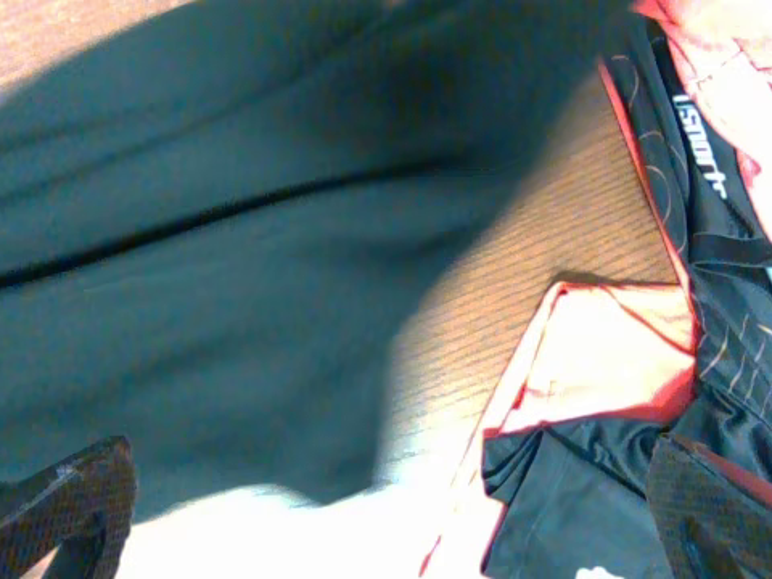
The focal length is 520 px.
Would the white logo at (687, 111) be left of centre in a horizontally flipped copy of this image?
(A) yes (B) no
(A) yes
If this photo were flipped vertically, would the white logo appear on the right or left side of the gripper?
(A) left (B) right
(B) right
